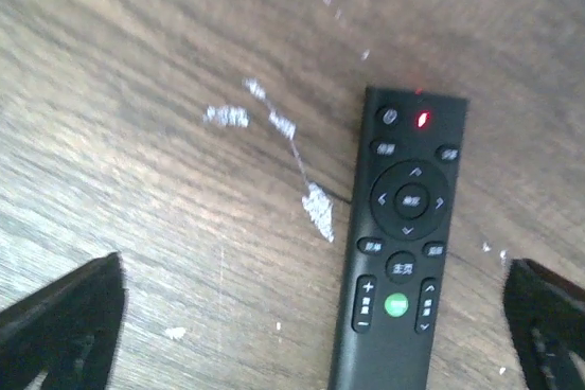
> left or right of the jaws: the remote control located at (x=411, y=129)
Right
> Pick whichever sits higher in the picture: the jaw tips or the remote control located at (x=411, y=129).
The remote control located at (x=411, y=129)
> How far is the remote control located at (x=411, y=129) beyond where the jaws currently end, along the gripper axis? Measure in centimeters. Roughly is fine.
6 cm
